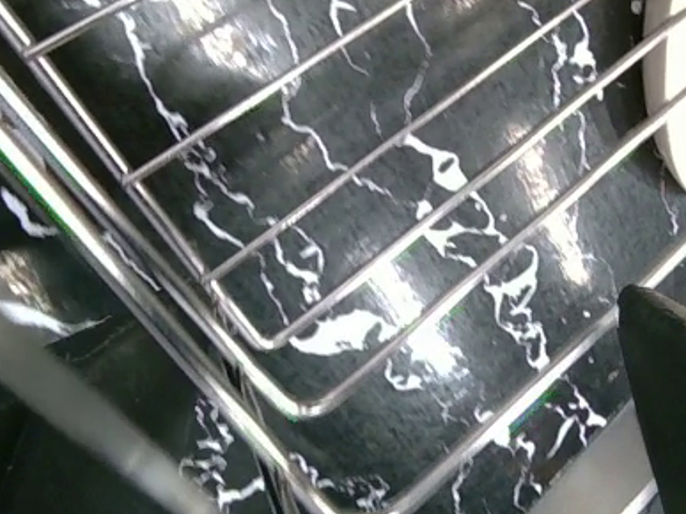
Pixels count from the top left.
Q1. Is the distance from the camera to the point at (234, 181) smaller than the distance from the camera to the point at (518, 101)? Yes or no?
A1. yes

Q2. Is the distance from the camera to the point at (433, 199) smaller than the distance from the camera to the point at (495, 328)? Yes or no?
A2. yes

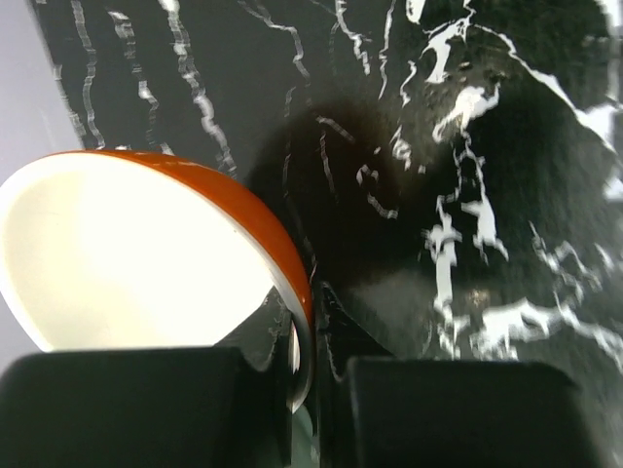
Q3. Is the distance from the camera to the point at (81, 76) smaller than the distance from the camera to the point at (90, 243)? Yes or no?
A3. no

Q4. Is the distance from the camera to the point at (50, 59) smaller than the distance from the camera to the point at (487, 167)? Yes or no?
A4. no

